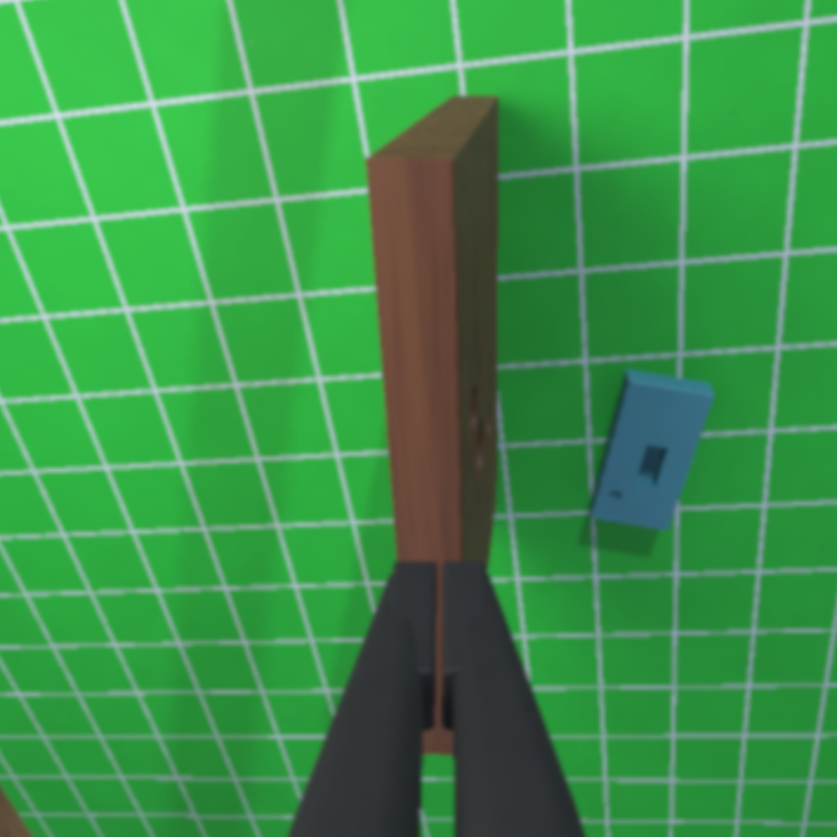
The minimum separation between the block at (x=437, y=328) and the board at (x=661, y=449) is 0.051 meters.
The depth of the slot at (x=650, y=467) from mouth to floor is 0.010 meters.
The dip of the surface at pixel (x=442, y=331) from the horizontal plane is 0 degrees.
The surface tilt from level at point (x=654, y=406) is 0 degrees.
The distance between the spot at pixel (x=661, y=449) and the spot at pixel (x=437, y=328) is 0.225 meters.
